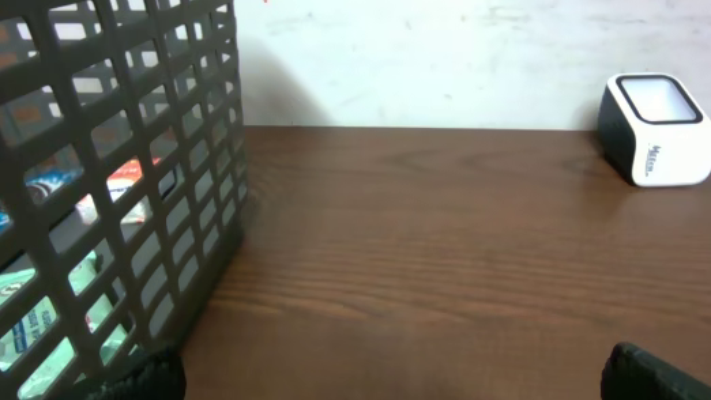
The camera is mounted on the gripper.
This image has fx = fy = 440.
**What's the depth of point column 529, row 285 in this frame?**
I'd say 33.3cm.

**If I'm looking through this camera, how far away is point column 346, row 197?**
It's 45.6cm away.

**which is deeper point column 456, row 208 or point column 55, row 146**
Point column 456, row 208, it's more distant.

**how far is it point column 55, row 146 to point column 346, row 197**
Estimated: 30.0cm.

